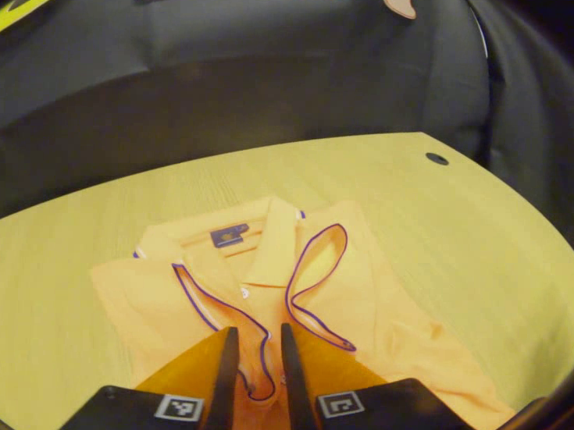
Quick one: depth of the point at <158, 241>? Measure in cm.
approximately 24.4 centimeters
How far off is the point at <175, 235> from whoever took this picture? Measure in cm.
approximately 25.3 centimeters
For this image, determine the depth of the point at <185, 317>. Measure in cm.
approximately 17.6 centimeters
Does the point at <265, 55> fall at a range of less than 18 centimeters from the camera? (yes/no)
no
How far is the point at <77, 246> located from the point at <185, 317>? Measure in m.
approximately 0.194 meters
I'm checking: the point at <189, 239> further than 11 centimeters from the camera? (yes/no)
yes
